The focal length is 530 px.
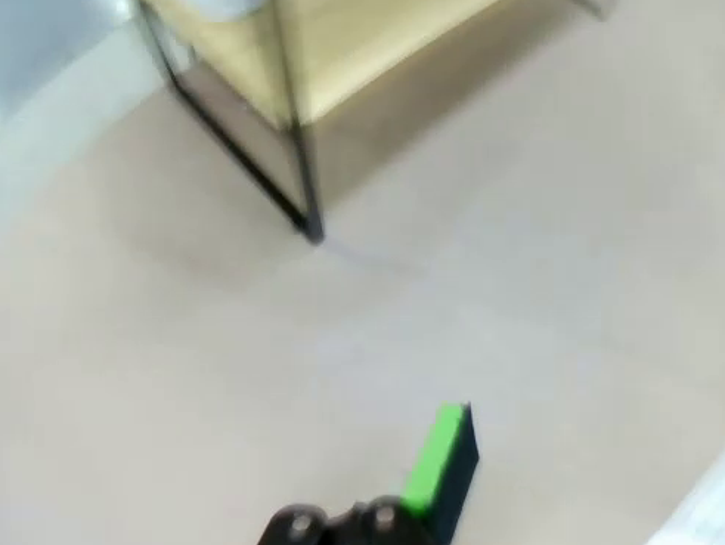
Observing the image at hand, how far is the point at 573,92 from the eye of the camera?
402 mm

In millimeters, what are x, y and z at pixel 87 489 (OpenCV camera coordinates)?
(-195, 150, 320)

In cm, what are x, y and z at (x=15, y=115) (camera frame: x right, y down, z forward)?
(-27.7, -12.4, 35.0)

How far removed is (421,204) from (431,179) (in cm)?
2.1

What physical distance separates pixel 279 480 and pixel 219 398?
0.075 meters

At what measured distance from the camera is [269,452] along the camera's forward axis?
0.374 meters

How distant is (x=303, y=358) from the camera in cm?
40.8

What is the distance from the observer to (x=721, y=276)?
0.377 meters

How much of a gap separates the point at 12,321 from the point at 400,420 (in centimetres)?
30.4

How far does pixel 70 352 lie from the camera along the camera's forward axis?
350 mm

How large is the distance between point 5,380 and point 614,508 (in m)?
0.455

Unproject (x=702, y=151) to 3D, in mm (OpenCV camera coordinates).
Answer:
(302, -112, 403)

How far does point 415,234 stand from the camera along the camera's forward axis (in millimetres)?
381

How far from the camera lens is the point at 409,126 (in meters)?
0.392

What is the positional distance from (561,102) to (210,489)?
40.3 centimetres

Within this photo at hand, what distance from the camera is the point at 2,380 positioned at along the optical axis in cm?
32.3

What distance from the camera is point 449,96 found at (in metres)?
0.395

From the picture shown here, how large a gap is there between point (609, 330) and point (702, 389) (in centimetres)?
9.8
